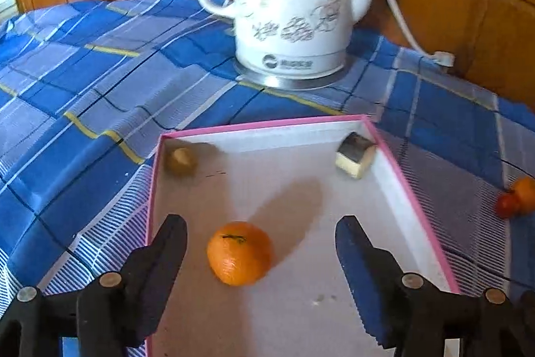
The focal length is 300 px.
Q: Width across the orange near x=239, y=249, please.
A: approx. 0.040 m
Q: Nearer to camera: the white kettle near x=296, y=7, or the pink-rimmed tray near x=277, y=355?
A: the pink-rimmed tray
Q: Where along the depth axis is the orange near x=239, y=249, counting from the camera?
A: approx. 0.170 m
